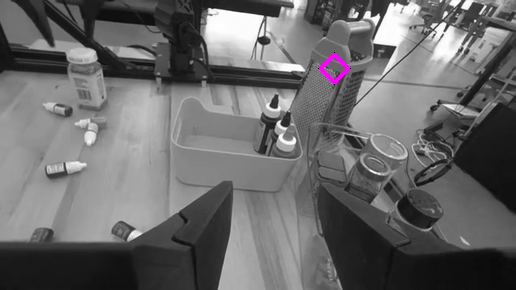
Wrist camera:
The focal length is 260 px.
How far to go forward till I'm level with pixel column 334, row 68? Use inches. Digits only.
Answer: 13.8
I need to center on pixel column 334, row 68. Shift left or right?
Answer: right
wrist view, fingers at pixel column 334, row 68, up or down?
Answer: up
